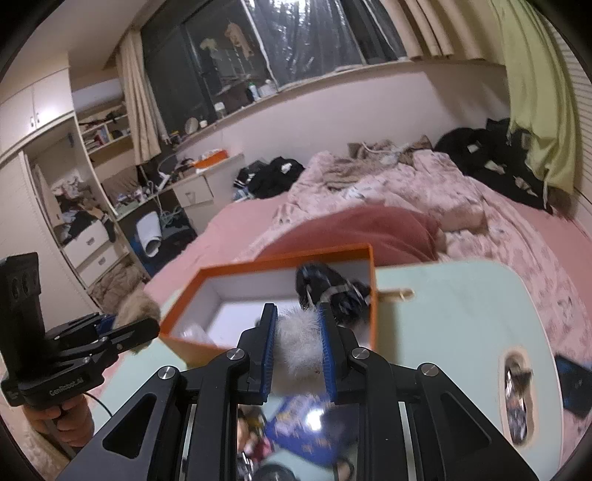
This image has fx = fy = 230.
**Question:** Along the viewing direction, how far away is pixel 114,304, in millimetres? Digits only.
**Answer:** 1379

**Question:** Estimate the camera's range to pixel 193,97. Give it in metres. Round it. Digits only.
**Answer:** 1.43

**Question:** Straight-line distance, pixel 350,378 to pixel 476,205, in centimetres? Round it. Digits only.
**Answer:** 61

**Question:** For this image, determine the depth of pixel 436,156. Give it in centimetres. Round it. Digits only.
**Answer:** 79

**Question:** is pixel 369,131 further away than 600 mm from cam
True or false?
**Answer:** True

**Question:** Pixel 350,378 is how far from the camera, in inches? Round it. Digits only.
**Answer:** 3

